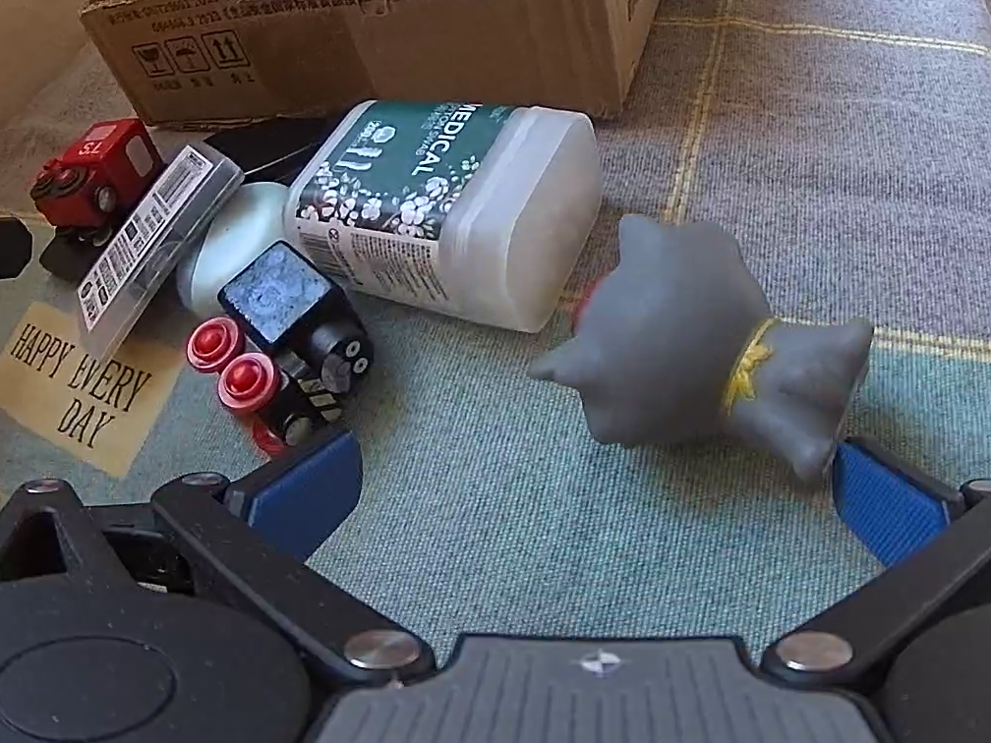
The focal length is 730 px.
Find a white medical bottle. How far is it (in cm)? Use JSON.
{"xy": [446, 208], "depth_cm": 19.2}
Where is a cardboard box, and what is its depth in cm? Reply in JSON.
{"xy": [288, 0], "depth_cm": 24.2}
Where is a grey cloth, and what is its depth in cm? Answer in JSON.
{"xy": [818, 101], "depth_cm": 26.4}
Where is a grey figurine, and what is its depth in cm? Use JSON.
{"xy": [681, 350], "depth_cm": 16.2}
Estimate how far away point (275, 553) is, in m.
0.070
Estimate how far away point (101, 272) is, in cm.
23.6
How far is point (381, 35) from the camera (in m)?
0.250
